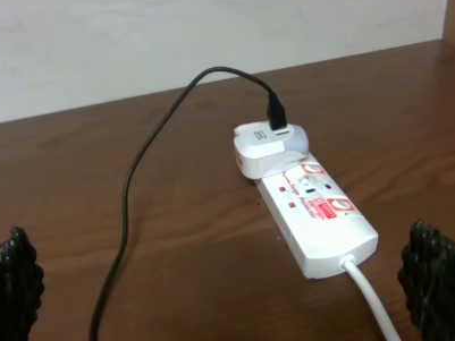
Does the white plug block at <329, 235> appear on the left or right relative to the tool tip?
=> Relative to the end effector, the white plug block at <329, 235> falls on the right.
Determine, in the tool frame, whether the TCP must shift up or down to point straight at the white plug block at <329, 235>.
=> In the gripper frame, the vertical direction toward the white plug block at <329, 235> is down.
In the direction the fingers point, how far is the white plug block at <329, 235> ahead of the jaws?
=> Measured along the approach axis, the fingertips are short of the white plug block at <329, 235> by 15.3 centimetres.
